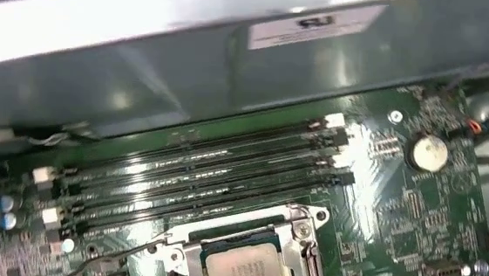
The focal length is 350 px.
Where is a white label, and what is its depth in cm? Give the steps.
Location: (352, 20)
Edges: (249, 37), (377, 16)
Size in pixels = √((377 − 249)² + (37 − 16)²) = 130 px
Real size ≈ 3.1 cm
Distance = focal length × real size ÷ size in pixels = 350 × 3.1 ÷ 130 = 8.3 cm
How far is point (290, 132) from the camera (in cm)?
18.8
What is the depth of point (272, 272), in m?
0.183
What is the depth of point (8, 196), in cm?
17.5
